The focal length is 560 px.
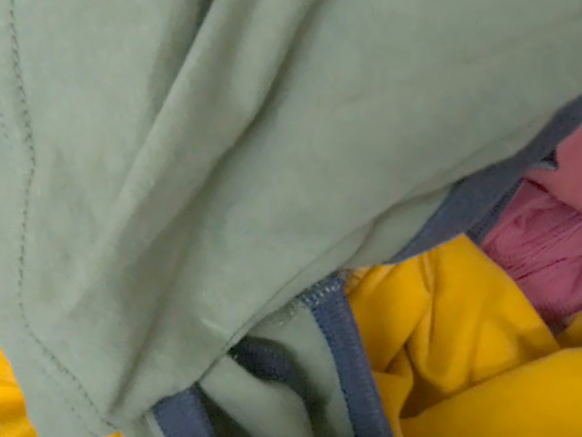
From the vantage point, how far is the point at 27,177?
0.128 m

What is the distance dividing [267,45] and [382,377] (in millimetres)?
92

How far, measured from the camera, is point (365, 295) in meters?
0.170

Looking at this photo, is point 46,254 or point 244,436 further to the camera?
point 244,436

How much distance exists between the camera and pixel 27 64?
126mm

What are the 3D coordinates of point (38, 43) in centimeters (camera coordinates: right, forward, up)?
(-5.7, 12.5, 3.6)

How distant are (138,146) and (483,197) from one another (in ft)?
0.262

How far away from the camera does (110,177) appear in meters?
0.123

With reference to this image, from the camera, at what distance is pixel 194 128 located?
0.121m

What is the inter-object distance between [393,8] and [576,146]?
11.5 centimetres

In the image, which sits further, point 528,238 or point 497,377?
point 528,238

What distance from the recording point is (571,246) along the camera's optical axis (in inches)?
8.85

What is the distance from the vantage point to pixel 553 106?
9.9 cm

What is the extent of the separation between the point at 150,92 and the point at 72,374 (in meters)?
0.064

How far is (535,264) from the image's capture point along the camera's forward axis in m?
0.222

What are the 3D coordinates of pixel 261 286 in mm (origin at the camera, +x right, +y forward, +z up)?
(-8, 140, -16)

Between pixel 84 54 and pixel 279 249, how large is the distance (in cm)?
5.9

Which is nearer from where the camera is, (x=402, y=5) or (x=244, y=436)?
(x=402, y=5)

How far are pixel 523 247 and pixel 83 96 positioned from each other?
0.549ft

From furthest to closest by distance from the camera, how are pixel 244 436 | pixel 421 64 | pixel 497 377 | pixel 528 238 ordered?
pixel 528 238 > pixel 497 377 > pixel 244 436 > pixel 421 64

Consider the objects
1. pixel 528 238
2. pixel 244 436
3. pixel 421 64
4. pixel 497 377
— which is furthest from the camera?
pixel 528 238

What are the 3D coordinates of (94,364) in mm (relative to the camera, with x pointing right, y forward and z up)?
(-47, 126, -32)

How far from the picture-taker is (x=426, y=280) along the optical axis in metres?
0.182
